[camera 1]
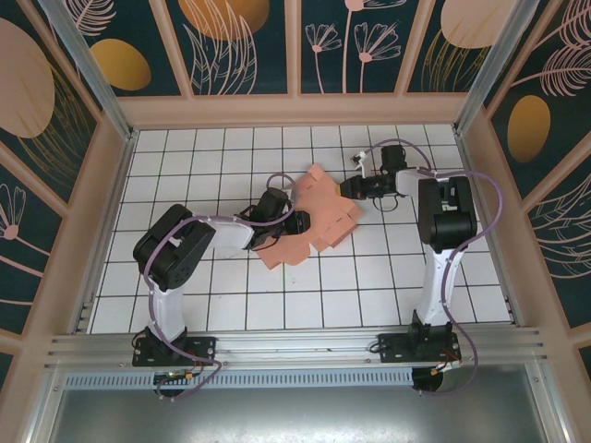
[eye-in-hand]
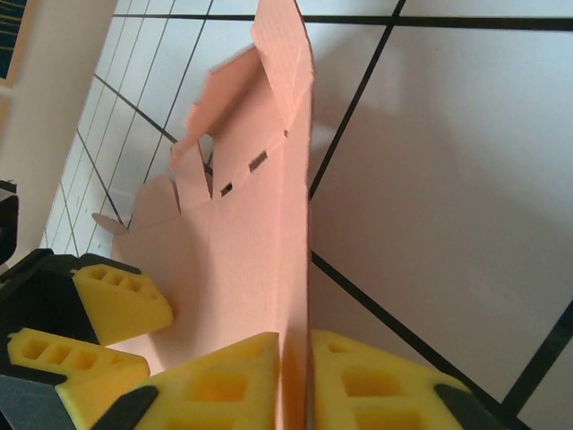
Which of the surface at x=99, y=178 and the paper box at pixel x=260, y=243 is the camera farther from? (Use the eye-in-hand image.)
surface at x=99, y=178

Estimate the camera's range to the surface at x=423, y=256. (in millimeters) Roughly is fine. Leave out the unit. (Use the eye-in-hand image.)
115

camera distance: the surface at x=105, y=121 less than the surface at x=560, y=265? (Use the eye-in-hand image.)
no

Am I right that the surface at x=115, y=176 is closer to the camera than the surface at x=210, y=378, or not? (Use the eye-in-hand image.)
no

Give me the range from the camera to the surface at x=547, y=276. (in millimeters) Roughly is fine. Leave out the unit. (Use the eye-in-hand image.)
89

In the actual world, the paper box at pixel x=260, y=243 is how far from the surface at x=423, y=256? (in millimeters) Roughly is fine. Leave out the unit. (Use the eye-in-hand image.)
81

